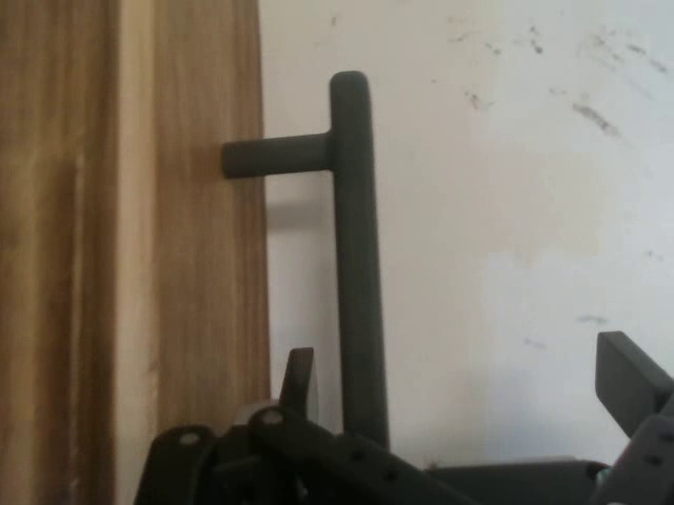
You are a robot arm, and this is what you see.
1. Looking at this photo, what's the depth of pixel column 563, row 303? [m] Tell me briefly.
Roughly 0.270 m.
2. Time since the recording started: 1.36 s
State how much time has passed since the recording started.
1.36 s
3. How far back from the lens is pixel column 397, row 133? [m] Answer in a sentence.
The camera is 0.296 m from pixel column 397, row 133.
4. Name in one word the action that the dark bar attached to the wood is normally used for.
Pulling
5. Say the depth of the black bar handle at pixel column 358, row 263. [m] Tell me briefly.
Looks like 0.217 m.
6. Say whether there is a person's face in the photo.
No, there isn't
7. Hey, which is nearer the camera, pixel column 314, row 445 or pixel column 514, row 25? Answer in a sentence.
I'd say pixel column 314, row 445.
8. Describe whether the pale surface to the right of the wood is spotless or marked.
Marked with dark scuffs
